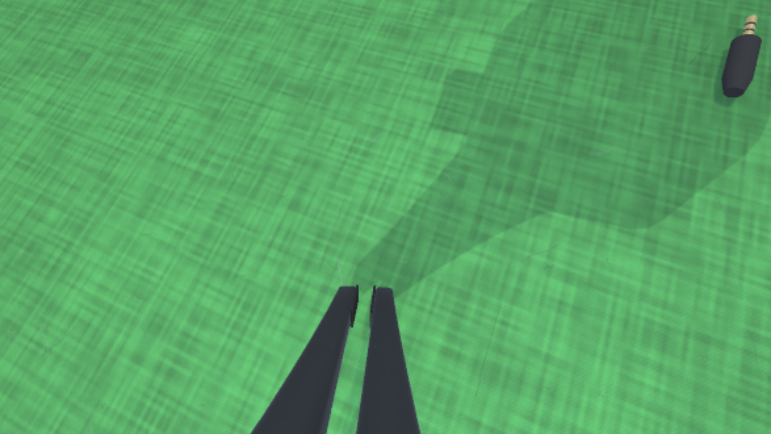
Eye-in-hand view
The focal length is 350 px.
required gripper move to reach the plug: Right 6 inches / up 3 inches / forward 1 inch
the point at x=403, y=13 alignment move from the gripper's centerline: Right 1 inch / up 4 inches
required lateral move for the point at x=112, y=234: Left
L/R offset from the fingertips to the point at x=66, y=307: Left 5 inches
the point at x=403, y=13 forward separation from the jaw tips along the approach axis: 3 inches
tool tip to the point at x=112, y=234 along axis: 1 inch
